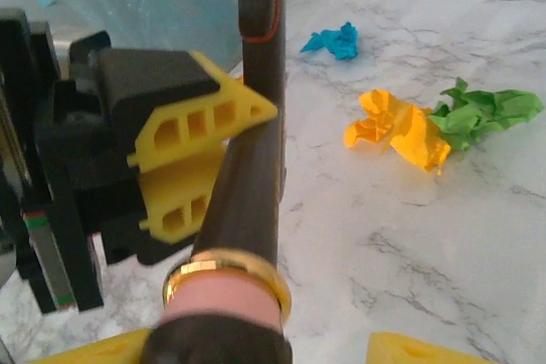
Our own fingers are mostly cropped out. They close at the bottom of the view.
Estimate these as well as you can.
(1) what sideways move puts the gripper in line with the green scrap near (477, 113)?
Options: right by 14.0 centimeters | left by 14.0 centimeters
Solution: right by 14.0 centimeters
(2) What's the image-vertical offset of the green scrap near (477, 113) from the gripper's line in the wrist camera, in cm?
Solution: up by 1.4 centimeters
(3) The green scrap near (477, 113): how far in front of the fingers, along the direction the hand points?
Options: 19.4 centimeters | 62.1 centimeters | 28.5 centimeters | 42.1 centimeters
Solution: 19.4 centimeters
